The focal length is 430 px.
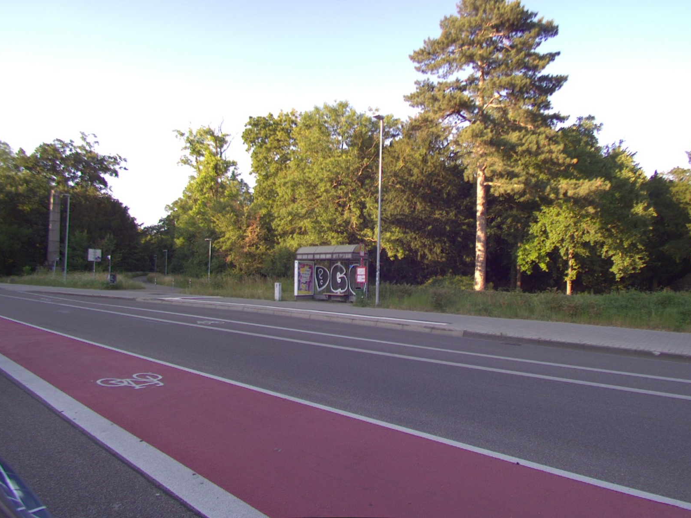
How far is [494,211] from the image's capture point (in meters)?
48.5

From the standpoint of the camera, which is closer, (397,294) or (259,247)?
(397,294)

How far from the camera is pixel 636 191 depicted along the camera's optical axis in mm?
36493

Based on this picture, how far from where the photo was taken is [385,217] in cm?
4667

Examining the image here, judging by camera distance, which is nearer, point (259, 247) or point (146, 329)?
point (146, 329)

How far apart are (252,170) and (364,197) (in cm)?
2062

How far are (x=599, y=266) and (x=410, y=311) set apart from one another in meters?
41.8

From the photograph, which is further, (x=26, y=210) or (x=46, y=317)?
(x=26, y=210)

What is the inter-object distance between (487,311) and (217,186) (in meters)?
45.8

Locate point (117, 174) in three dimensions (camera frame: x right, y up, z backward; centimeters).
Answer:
(-3661, 1326, -6902)

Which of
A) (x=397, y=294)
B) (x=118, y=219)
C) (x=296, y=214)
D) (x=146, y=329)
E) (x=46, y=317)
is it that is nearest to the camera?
(x=146, y=329)

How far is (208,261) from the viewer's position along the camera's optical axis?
42.9 metres

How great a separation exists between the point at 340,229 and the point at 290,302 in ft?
42.8

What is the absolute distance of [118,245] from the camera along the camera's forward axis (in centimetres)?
5956

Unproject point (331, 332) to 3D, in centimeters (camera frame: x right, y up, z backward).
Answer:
(-39, -200, -1210)

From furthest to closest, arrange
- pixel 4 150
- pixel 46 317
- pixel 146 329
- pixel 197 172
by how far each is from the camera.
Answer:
pixel 4 150, pixel 197 172, pixel 46 317, pixel 146 329

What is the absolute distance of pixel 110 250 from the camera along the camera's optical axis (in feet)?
186

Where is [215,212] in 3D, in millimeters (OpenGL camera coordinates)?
(-11890, 4144, -39470)

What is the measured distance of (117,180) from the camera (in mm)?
68390

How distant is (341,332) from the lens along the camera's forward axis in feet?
40.1

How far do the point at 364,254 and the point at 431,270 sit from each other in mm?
25730

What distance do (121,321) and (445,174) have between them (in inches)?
1591

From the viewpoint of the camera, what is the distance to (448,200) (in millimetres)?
48019
